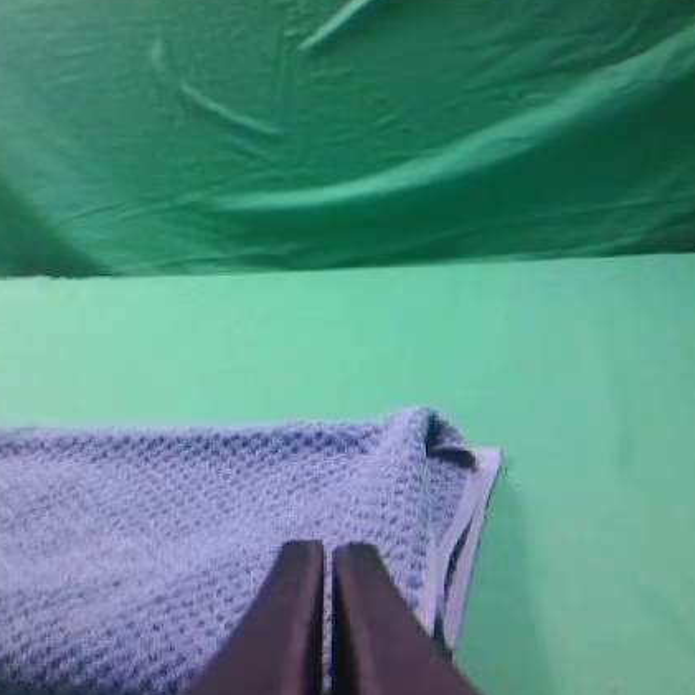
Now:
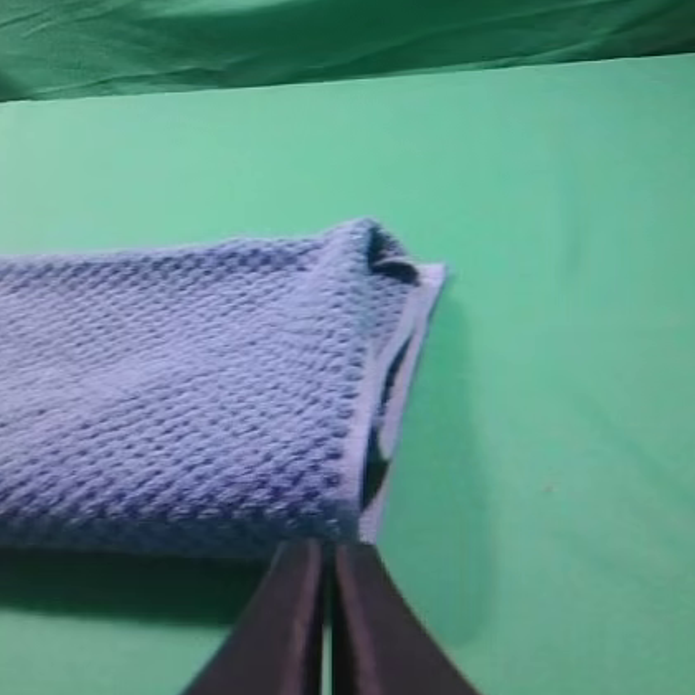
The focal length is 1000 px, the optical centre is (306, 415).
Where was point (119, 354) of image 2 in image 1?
[190, 527]
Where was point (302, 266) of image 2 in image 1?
[364, 449]
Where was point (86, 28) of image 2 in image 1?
[164, 216]
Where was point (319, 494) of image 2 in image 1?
hidden
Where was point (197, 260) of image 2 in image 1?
[264, 439]
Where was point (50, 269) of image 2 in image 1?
[127, 442]
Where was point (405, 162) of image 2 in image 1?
[458, 348]
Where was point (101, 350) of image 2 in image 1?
[173, 523]
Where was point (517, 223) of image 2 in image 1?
[566, 411]
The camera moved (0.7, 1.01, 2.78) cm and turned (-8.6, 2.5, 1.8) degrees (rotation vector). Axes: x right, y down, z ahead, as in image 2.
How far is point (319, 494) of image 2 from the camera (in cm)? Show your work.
In image 1: hidden, so can't triangulate
Depth ≈ 28.4 cm
